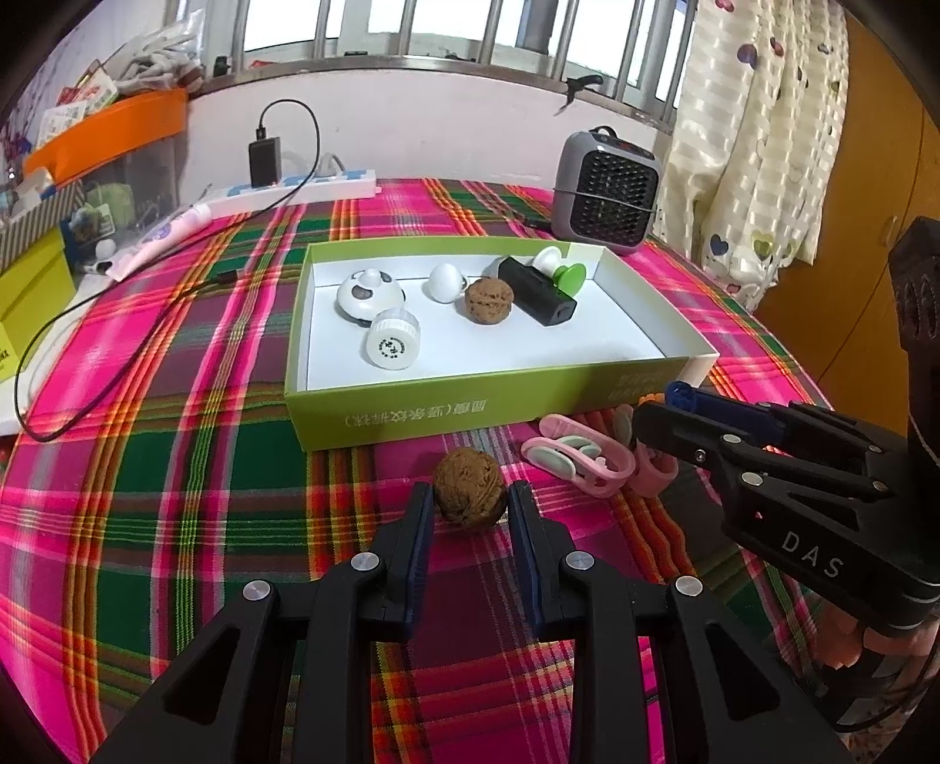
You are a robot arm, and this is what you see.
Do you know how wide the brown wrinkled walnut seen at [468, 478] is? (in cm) Approx. 2.4 cm.
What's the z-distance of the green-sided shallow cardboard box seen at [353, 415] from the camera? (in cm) Approx. 13.7 cm.
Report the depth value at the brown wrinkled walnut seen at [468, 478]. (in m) Approx. 0.113 m.
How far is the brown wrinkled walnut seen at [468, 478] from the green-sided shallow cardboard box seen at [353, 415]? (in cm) Approx. 5.4 cm.
